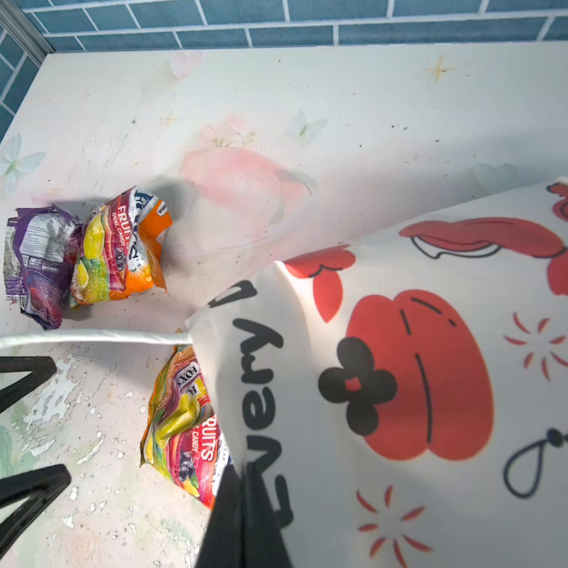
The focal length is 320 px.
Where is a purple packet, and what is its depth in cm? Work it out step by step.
Position in the image: (42, 231)
Opposite edges: (30, 316), (47, 206)
Apparent span = sqrt((47 - 30)**2 + (316 - 206)**2) = 111 px
True span ~ 12.6 cm
Distance from the camera = focal length * true span / apparent span = 320 * 12.6 / 111 = 36.3 cm
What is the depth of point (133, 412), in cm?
34.2
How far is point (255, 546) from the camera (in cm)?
6.5
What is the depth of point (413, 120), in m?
0.340
